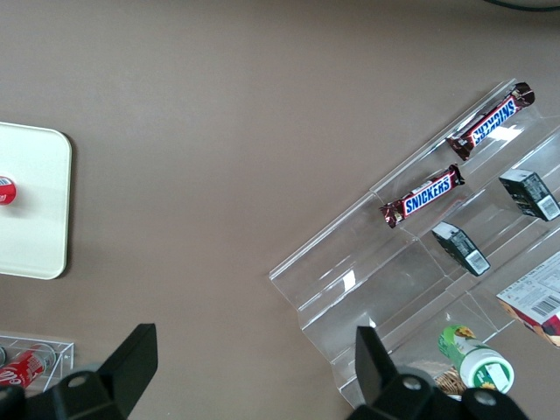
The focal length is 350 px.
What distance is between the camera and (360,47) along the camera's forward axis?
56.7 centimetres

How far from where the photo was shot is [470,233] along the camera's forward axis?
0.60 meters

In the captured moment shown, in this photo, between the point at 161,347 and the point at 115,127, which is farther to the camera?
the point at 161,347

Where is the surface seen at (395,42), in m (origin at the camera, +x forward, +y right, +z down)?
(0.567, 0.180, -0.269)

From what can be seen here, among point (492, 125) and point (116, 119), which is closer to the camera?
point (492, 125)

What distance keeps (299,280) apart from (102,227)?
357 mm

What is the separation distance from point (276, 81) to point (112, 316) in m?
0.51

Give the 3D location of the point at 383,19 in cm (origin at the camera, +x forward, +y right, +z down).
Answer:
(56.2, 15.8, -30.3)

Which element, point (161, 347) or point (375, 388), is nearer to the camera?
point (375, 388)

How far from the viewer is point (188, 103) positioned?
58.1cm

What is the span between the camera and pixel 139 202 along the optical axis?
1.983 feet

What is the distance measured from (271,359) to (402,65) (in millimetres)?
560

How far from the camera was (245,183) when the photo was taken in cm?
59.9

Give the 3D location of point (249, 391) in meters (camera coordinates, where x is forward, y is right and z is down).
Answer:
(0.646, -0.066, 0.341)

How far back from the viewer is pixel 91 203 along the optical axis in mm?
607

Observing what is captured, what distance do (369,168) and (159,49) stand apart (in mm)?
399

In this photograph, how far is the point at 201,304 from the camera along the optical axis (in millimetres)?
627

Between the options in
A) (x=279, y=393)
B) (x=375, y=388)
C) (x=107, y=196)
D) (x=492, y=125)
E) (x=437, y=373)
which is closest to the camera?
(x=375, y=388)

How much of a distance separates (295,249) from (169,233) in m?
0.22

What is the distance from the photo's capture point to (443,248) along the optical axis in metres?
0.53

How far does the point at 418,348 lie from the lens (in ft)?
1.96

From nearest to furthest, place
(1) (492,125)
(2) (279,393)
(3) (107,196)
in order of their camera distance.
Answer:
(1) (492,125), (3) (107,196), (2) (279,393)

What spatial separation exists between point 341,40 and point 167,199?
1.293ft
